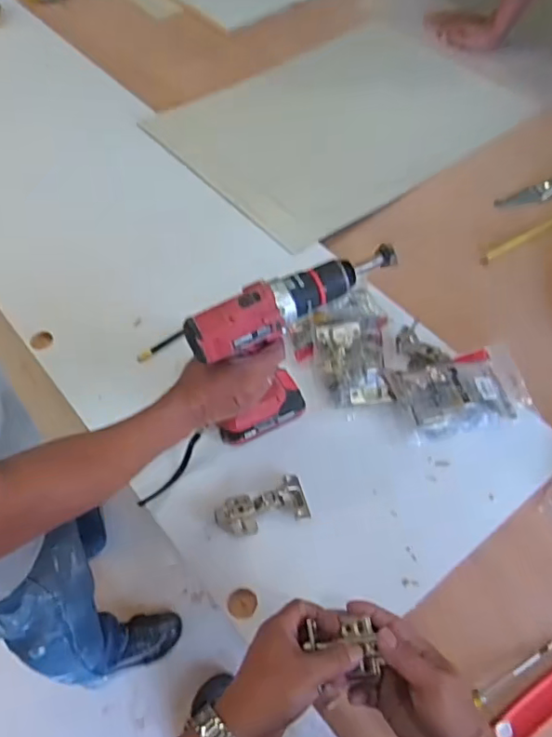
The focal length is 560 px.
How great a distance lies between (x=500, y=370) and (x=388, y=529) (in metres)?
0.271

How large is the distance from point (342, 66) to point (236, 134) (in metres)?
0.225

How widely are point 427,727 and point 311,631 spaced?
12.1 cm

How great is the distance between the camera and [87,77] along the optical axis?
1220 mm

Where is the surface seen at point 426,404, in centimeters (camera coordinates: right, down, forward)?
(19.4, 5.1, 71.6)

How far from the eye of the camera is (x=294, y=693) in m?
0.414

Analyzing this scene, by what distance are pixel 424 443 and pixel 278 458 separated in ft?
0.622

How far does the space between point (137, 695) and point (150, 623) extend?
0.163 metres

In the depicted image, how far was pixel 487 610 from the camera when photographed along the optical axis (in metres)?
0.615

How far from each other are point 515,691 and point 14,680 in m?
1.226

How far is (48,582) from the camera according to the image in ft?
2.302

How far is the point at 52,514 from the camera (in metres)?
0.446

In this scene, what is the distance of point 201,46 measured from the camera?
4.542 feet

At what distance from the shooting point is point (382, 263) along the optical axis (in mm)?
639

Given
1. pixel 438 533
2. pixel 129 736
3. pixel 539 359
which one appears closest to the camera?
pixel 438 533

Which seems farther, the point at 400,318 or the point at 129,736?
the point at 129,736

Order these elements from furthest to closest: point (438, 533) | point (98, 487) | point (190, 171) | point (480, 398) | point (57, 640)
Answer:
point (190, 171) > point (57, 640) > point (480, 398) > point (438, 533) > point (98, 487)

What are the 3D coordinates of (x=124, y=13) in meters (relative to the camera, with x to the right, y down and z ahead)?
(-0.366, -0.846, 1.437)

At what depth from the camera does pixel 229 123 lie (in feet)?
3.637

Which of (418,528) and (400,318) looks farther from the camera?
(400,318)

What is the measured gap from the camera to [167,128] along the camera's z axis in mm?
1130

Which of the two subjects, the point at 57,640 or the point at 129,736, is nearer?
the point at 57,640

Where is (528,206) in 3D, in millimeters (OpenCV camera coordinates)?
(434, -271, 993)
